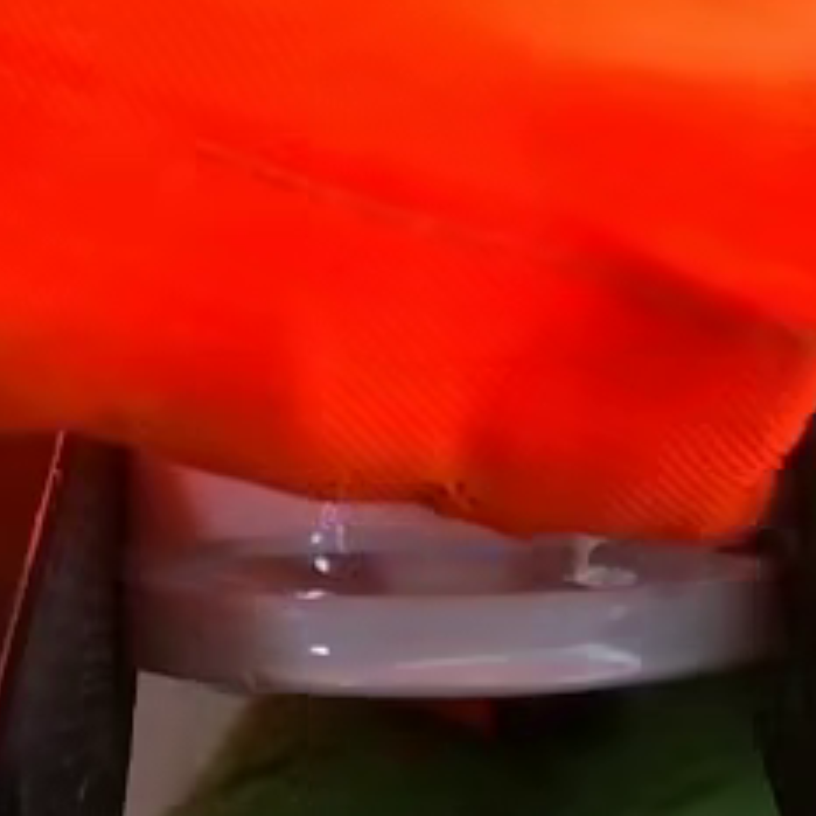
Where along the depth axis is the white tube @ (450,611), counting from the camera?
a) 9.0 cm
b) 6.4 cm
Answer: b
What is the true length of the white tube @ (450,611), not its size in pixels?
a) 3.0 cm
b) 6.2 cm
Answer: a
